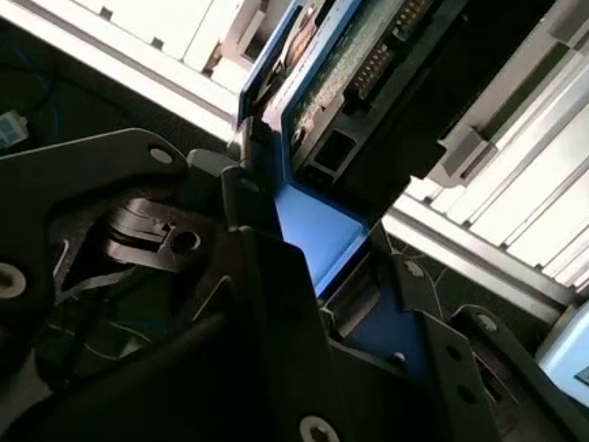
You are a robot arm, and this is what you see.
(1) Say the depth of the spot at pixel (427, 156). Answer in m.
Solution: The spot at pixel (427, 156) sits about 0.124 m away.
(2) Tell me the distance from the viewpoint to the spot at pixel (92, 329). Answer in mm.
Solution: Close to 1521 mm.
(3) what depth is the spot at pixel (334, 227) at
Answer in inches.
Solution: That's 5.2 in.
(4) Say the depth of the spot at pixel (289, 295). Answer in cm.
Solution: 8.9 cm from the camera.
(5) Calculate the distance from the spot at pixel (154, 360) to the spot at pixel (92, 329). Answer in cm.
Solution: The distance is about 158.3 cm.
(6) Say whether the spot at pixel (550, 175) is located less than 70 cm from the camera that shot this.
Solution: Yes
